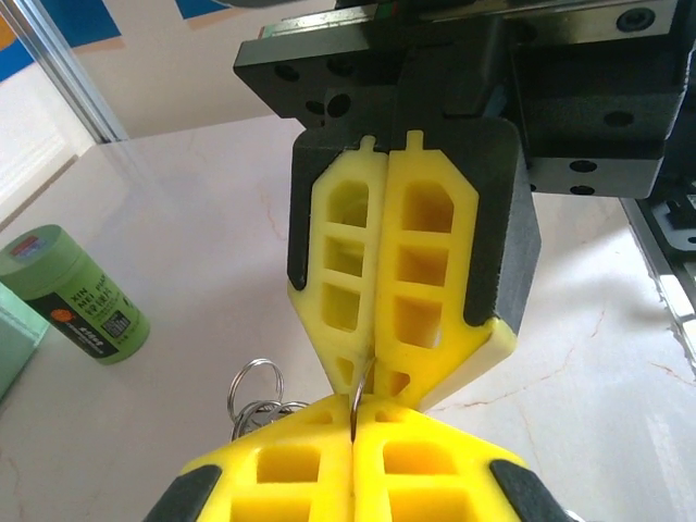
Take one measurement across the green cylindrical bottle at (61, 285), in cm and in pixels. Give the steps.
Physical size ≈ 11.3 cm
Edge pixels: (15, 239), (130, 354)
Size in pixels = √((130 - 15)² + (354 - 239)²) = 163 px
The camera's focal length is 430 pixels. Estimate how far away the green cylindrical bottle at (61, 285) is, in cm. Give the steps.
Distance = focal length · physical size / size in pixels = 430 · 11.3 / 163 = 29.8 cm
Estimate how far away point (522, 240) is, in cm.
9.0
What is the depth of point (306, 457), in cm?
7.2
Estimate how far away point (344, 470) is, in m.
0.064
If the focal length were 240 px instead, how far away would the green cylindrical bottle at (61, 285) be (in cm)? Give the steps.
Distance = focal length · physical size / size in pixels = 240 · 11.3 / 163 = 16.6 cm
